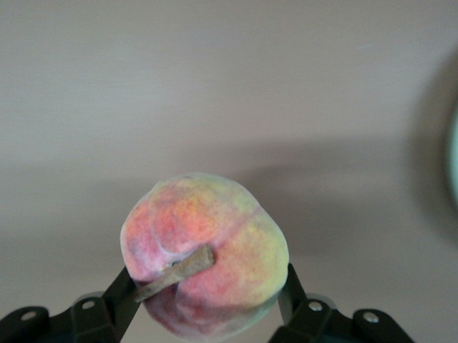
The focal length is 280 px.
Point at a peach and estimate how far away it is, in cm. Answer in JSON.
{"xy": [189, 211], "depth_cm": 11.4}
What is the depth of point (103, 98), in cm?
23.3
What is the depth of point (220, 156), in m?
0.240
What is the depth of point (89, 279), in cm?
26.0
